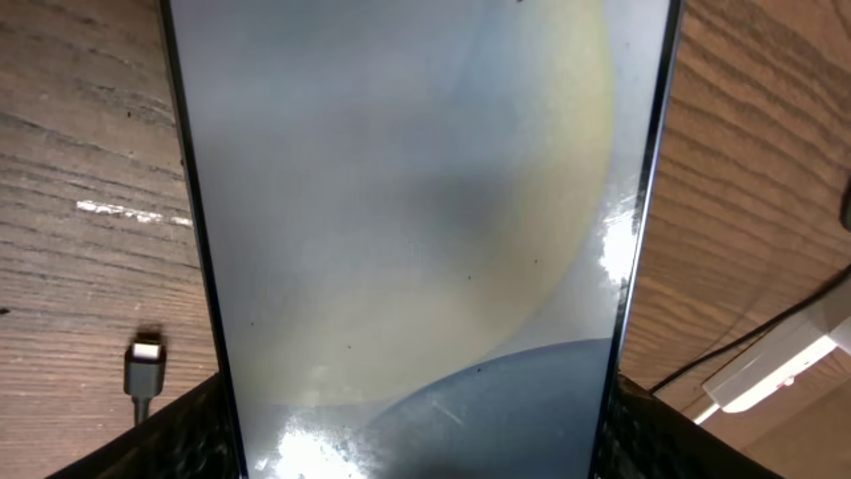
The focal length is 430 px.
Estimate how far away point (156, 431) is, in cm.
6.5
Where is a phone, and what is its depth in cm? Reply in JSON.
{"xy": [420, 135], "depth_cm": 6.0}
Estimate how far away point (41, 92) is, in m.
0.092
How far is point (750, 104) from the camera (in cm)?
16.8
